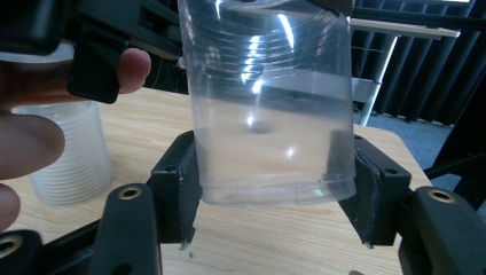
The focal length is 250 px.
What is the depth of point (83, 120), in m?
0.220
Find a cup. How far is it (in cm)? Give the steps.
Pixel: (267, 47)
Edge pixels: (191, 103), (351, 98)
Size in pixels = √((351 - 191)² + (103 - 98)²) = 160 px
True size ≈ 5.1 cm
Distance = focal length × true size / size in pixels = 250 × 5.1 / 160 = 8.0 cm
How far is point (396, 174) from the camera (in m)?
0.073
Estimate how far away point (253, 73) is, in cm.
7.4
